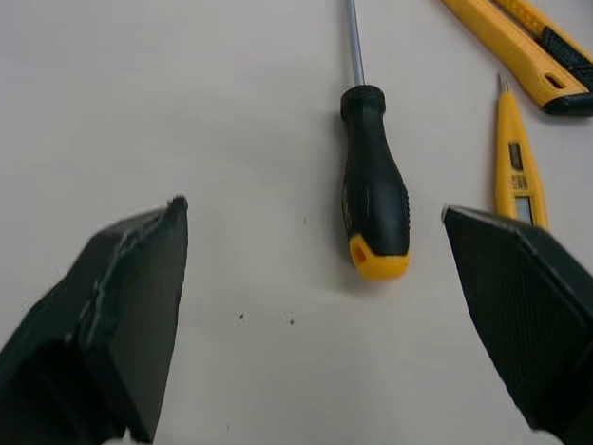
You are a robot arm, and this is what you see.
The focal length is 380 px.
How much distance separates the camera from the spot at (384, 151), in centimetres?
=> 15 cm
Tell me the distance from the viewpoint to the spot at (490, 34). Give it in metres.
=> 0.20 m
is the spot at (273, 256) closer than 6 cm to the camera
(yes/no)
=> no
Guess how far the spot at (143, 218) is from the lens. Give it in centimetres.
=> 8 cm
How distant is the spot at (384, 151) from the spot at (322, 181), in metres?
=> 0.03 m
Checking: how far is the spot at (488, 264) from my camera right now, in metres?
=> 0.08 m
